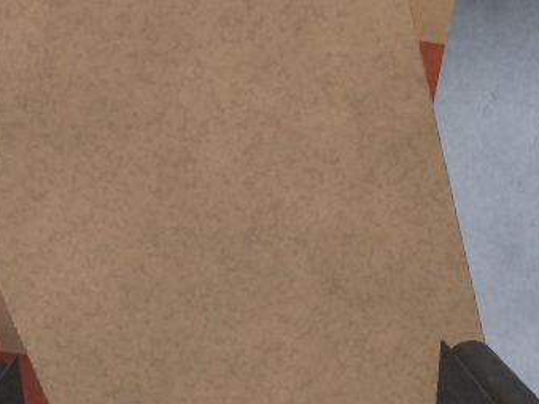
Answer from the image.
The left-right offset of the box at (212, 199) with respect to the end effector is 6 millimetres to the left.
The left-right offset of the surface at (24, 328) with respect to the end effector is 83 millimetres to the left.
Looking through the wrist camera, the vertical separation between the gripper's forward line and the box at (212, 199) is 15 millimetres up.
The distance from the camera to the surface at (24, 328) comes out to 243 millimetres.
